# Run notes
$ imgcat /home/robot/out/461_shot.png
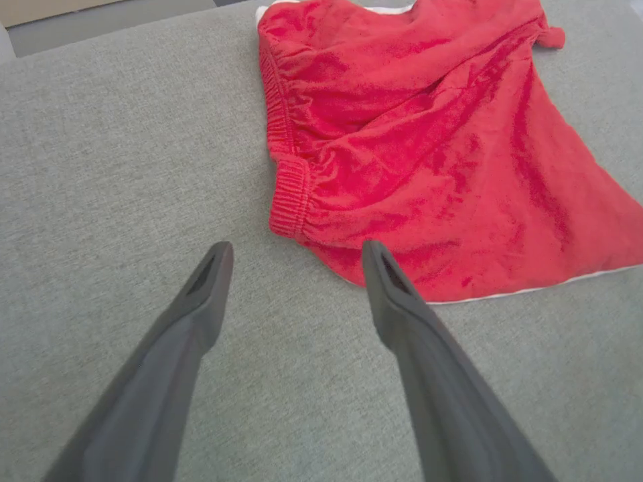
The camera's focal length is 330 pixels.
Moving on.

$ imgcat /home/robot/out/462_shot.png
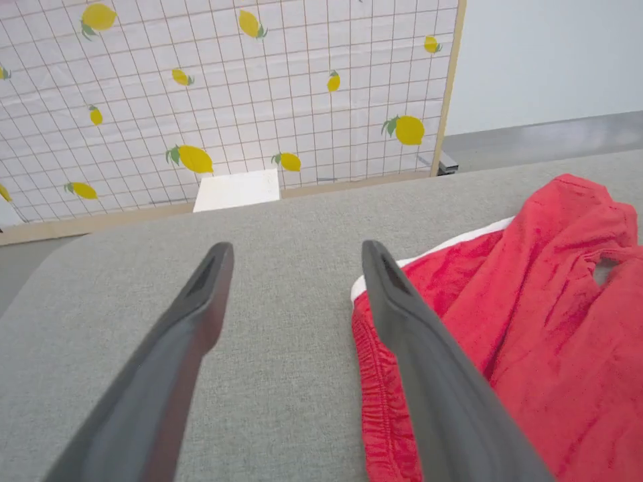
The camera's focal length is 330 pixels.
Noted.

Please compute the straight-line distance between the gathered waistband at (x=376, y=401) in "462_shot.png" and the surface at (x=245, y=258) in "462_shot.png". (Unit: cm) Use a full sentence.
Taking depth into account, the gathered waistband at (x=376, y=401) in "462_shot.png" and the surface at (x=245, y=258) in "462_shot.png" are 18.4 cm apart.

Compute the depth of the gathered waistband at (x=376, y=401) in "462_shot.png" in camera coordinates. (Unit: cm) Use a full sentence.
The camera is separated from the gathered waistband at (x=376, y=401) in "462_shot.png" by 21.7 cm.

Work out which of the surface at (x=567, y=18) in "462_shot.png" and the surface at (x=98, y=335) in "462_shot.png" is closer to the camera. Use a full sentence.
In the comparison between the surface at (x=567, y=18) in "462_shot.png" and the surface at (x=98, y=335) in "462_shot.png", the closer to the camera is the surface at (x=98, y=335) in "462_shot.png".

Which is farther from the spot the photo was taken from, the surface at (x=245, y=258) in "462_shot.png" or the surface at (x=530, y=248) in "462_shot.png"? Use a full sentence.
Out of the surface at (x=245, y=258) in "462_shot.png" and the surface at (x=530, y=248) in "462_shot.png", the one further from the camera is the surface at (x=245, y=258) in "462_shot.png".

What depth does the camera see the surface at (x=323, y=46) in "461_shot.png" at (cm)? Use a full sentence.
The distance from the camera to the surface at (x=323, y=46) in "461_shot.png" is 20.8 cm.

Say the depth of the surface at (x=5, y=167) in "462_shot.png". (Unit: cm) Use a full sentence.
The surface at (x=5, y=167) in "462_shot.png" sits 75.4 cm from the camera.

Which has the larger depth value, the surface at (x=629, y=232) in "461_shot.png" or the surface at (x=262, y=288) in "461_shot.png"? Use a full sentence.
Between the surface at (x=629, y=232) in "461_shot.png" and the surface at (x=262, y=288) in "461_shot.png", the greater distance from the camera belongs to the surface at (x=629, y=232) in "461_shot.png".

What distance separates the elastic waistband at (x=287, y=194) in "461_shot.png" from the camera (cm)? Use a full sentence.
Along the camera's viewing axis, the elastic waistband at (x=287, y=194) in "461_shot.png" is 15.6 cm out.

